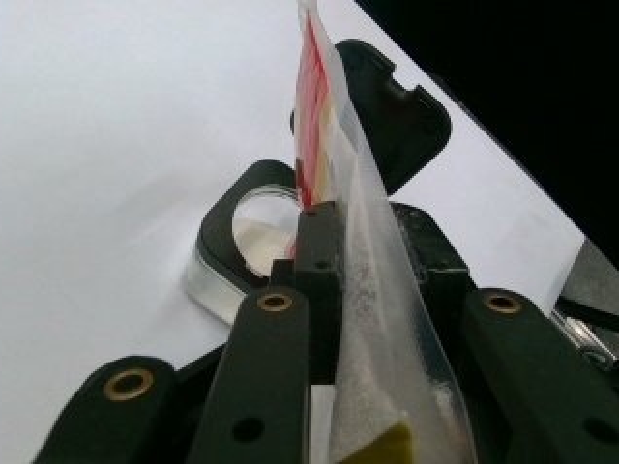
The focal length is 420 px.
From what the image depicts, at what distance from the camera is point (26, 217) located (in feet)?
0.847

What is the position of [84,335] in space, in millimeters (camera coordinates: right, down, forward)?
(-131, 60, 246)

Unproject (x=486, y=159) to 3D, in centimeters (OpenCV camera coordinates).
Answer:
(18.7, -7.6, 43.7)

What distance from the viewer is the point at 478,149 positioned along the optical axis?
17.30 inches

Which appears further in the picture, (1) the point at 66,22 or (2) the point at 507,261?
(2) the point at 507,261

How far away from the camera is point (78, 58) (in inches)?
12.30

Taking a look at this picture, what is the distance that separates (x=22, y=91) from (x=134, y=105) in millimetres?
70

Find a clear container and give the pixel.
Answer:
(233, 265)

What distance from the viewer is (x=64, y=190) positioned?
0.894 feet

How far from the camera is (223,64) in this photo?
36.1 centimetres

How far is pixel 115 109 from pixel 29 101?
0.052 meters

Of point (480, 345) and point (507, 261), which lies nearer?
point (480, 345)

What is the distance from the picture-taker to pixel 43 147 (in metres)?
0.278

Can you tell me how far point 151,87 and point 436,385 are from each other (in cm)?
32.5

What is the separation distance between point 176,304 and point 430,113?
19.1cm

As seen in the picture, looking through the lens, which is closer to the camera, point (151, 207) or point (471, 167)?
point (151, 207)

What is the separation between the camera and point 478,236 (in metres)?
0.391

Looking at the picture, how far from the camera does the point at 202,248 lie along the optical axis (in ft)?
0.693
